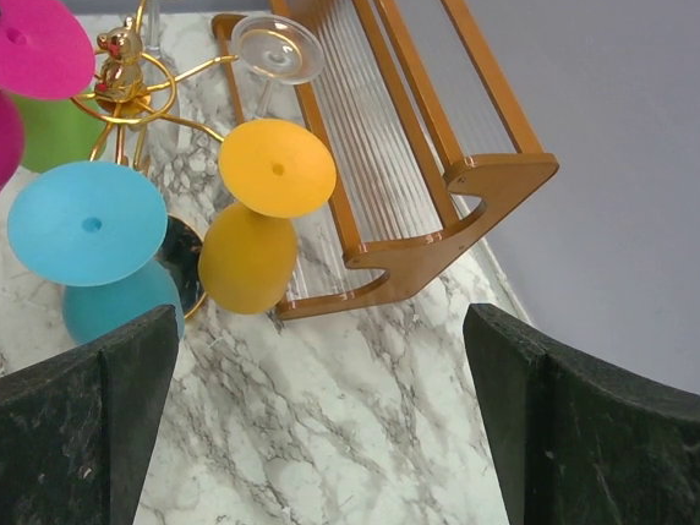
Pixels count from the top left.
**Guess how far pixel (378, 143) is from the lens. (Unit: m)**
~0.586 m.

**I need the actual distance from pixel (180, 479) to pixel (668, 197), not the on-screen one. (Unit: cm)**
~58.6 cm.

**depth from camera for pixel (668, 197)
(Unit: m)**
~0.515 m.

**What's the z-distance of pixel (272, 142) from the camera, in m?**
~0.310 m.

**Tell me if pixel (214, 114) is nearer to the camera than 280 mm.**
No.

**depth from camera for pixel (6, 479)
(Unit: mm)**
~71 mm.

